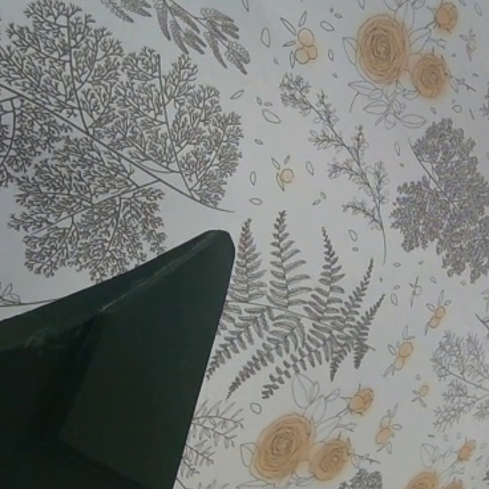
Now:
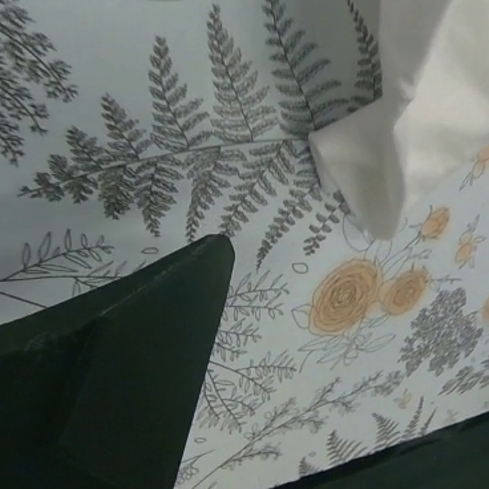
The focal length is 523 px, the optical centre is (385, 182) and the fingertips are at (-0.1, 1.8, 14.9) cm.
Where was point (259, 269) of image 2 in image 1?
[228, 399]
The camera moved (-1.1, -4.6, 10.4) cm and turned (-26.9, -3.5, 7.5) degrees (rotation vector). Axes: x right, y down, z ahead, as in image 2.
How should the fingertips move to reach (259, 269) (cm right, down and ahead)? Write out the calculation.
Same point in image 1: (228, 399)
Lens distortion: small
Corrected for the turn = (228, 399) rotated by (26.9, 3.5, -7.5) degrees = (285, 156)
Disparity in y = 156 - 269 = -113 px
Pixels from centre = 156 - 182 = -26 px
Depth = (focal length * move down - pixels from centre * move ahead) / disparity = (523 * (-4.6) - (-26) * 10.4) / (-113) = (-2405.8 - (-270.4)) / (-113) = -2135.4 / (-113) = 18.9 cm
Right of the camera = (x - centre x) * depth / focal length = (259 - 385) * 18.9 / 523 = -4.6 cm
Down from the camera = (y - centre y) * depth / focal length = (269 - 182) * 18.9 / 523 = 3.1 cm
Offset = (right, down, depth) - fingertips = (-4.6, 3.1, 18.9) - (-0.1, 1.8, 14.9) = (-4.5, 1.3, 4.0) cm
Between the fingers? no
